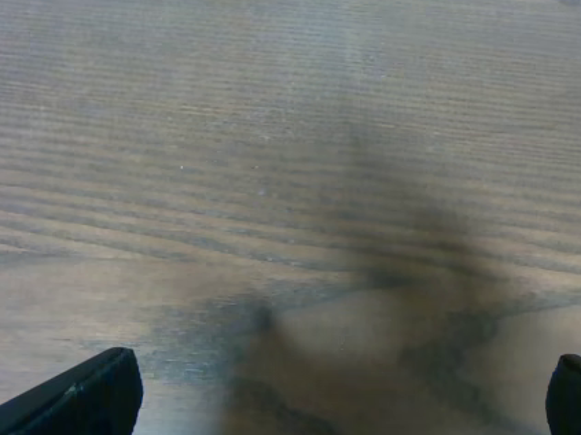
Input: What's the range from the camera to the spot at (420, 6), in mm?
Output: 254 millimetres.
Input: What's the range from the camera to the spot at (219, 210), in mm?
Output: 202 millimetres.
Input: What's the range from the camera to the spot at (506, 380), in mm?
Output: 163 millimetres.
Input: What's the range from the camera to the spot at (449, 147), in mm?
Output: 211 millimetres.
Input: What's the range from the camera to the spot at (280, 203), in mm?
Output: 202 millimetres.
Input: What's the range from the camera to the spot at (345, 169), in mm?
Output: 208 millimetres.
